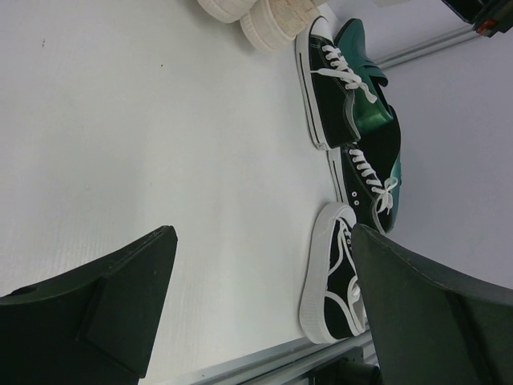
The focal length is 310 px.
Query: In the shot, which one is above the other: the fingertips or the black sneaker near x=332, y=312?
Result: The fingertips.
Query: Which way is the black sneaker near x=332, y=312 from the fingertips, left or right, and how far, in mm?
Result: Right by 101 mm.
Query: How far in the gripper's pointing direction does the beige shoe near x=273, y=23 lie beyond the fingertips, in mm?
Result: About 331 mm.
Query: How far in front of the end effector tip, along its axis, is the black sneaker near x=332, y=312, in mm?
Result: About 77 mm.
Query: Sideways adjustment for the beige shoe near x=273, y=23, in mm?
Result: Right by 12 mm.
